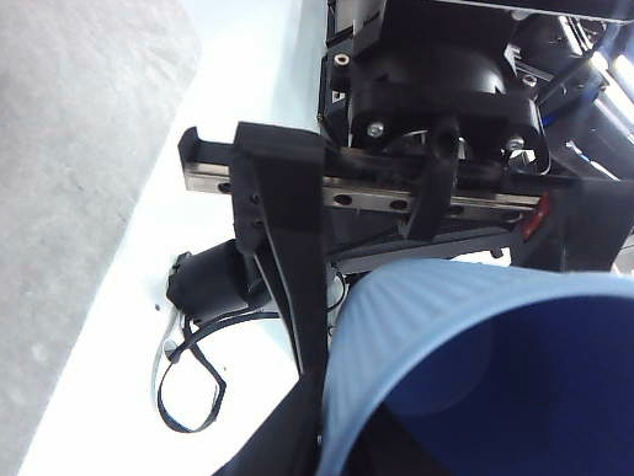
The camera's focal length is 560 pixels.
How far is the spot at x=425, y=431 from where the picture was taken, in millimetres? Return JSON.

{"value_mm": 171}

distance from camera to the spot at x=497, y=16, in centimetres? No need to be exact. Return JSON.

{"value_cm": 17}

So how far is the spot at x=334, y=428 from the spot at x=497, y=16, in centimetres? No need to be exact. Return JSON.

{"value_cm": 14}

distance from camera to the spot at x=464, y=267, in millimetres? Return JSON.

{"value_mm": 109}

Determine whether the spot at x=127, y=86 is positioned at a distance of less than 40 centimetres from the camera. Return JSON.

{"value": false}

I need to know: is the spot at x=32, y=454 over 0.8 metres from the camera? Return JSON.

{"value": false}

